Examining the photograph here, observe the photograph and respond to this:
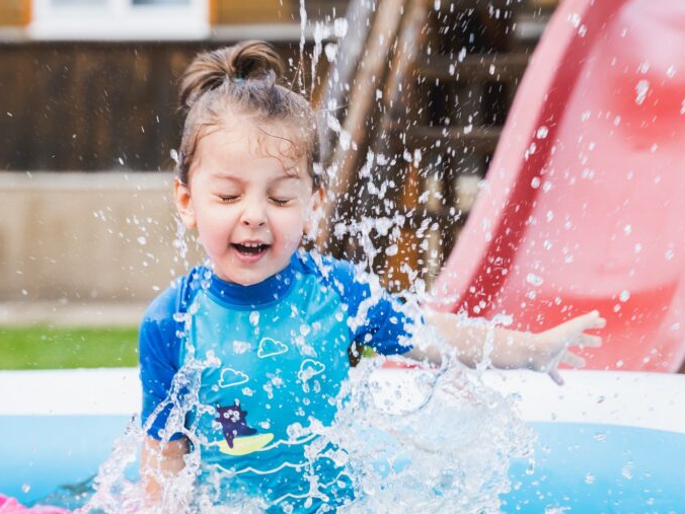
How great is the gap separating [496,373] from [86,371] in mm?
1191

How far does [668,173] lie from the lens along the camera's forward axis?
15.6ft

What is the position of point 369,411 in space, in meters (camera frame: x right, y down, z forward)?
(0.06, 0.34, 2.57)

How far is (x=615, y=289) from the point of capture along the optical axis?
4.38 meters

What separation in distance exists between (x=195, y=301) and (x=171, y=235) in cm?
521

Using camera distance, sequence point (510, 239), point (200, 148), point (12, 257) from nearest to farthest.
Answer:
point (200, 148) → point (510, 239) → point (12, 257)

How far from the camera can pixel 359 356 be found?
9.13ft

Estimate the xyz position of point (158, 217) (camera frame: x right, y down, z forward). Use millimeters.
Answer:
(-1214, -261, 7667)

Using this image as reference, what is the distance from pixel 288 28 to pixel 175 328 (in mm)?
5587

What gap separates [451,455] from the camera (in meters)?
2.73

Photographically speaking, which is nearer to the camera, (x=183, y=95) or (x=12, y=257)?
(x=183, y=95)

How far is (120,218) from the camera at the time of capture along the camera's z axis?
771 cm

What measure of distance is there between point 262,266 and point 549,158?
278 cm

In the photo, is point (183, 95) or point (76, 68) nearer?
point (183, 95)

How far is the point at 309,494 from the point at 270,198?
24.9 inches

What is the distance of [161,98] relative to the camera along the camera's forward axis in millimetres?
7862

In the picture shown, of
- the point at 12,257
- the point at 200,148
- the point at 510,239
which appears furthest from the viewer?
the point at 12,257

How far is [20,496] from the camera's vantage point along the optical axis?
314 cm

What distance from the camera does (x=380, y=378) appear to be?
323cm

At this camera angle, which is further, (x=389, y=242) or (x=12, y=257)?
(x=12, y=257)

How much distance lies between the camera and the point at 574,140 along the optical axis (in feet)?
16.3

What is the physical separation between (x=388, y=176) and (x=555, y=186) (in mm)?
1118

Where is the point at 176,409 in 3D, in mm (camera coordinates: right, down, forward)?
(-341, 313, 2399)
